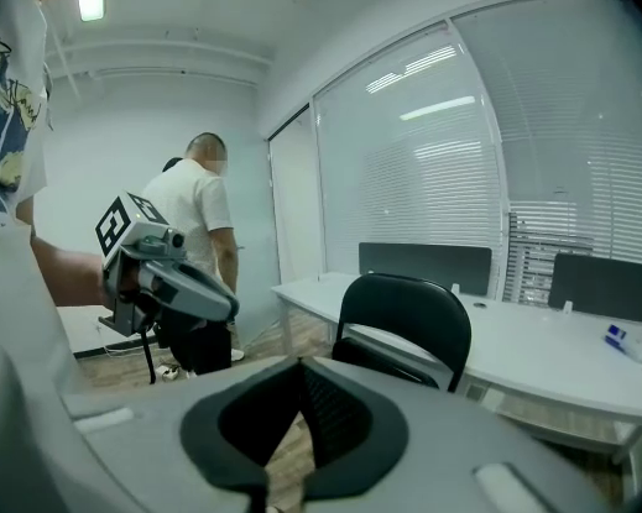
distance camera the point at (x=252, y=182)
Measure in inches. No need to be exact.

The depth is 82 inches.

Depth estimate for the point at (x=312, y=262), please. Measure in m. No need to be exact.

Depth: 1.86 metres.

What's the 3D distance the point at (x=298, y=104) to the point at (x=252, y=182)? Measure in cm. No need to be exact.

102 centimetres

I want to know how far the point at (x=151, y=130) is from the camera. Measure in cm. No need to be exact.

It's 139 centimetres away.

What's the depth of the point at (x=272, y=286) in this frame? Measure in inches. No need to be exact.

Close to 92 inches.

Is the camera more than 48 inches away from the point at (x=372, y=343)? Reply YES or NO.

NO

